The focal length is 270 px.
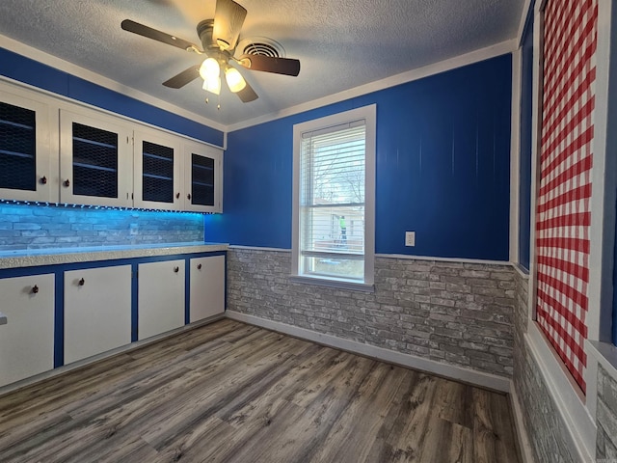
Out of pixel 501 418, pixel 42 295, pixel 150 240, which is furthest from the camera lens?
pixel 150 240

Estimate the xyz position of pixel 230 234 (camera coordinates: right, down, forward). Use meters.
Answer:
(-1.05, 0.05, 3.71)

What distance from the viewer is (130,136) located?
2.79m

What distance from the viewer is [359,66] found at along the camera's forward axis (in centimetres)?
238

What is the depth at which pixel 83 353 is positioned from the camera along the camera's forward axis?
7.60 ft

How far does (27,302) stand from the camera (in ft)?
6.67

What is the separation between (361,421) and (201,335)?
6.66ft

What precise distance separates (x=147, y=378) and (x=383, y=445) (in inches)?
71.6

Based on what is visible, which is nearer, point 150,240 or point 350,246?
point 350,246

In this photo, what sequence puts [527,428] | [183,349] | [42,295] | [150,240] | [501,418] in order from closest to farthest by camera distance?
[527,428] < [501,418] < [42,295] < [183,349] < [150,240]

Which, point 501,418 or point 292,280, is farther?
point 292,280

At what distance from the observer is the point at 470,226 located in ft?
7.15

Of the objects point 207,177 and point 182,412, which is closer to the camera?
point 182,412

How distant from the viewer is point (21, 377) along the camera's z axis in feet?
6.58

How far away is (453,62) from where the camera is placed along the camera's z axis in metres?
2.25

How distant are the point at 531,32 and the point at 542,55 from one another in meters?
0.50

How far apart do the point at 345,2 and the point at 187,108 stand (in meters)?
2.29

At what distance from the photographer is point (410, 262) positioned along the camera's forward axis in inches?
95.5

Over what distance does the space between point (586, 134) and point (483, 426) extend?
172 cm

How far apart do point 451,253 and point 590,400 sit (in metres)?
1.57

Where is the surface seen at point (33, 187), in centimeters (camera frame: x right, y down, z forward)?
(-220, -35, 219)

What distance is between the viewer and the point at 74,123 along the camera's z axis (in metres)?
2.41

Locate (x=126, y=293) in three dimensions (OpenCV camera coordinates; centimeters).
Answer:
(-172, 59, 260)
